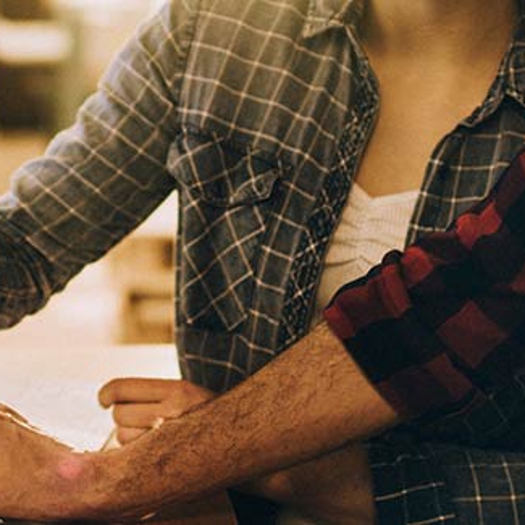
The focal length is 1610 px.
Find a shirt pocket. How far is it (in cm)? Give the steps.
Pixel: (222, 226)
Endpoints: (217, 330), (226, 141)
Span in the image = sqrt((226 - 217)^2 + (330 - 141)^2) = 189 px
Real span: about 13.5 cm
Depth = focal length * real span / span in the image = 1610 * 13.5 / 189 = 115.0 cm
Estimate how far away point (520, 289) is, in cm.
86.6
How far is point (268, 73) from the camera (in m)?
1.13
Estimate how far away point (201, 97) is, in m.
1.14
